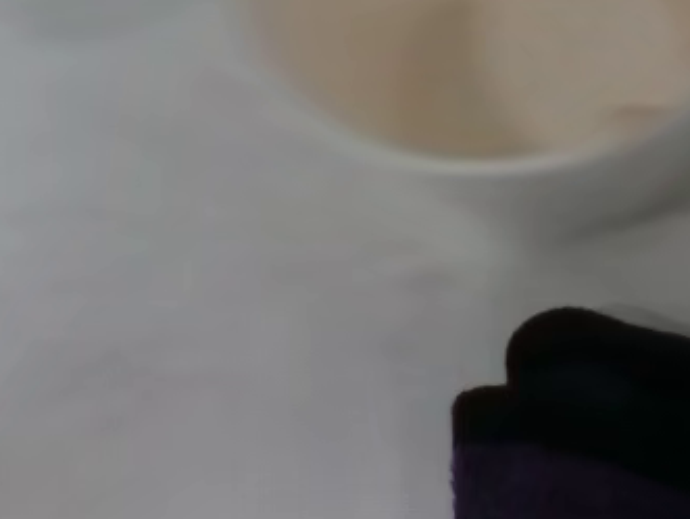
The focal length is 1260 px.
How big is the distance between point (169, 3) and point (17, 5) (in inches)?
1.50

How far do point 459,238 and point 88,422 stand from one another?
0.285ft

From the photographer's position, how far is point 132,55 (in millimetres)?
284

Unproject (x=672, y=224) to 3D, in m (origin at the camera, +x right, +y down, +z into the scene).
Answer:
(0.061, -0.007, 0.233)

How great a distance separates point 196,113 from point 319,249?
4.4 cm

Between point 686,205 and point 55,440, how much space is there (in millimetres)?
137

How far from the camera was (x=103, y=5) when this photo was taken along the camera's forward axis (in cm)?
29.0

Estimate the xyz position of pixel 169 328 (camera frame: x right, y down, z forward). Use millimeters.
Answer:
(-37, 14, 267)

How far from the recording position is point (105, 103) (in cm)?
28.3

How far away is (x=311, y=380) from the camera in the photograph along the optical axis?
0.256 meters

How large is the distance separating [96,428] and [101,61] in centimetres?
8.2

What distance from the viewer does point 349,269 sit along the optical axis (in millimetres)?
257

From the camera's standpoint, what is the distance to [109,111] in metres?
0.282

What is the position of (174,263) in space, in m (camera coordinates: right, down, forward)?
(-0.036, 0.001, 0.270)

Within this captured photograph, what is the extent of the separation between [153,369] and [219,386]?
0.015 metres

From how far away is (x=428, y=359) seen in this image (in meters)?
0.248

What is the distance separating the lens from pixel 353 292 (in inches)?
10.08

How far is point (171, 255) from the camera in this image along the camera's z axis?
0.271 metres
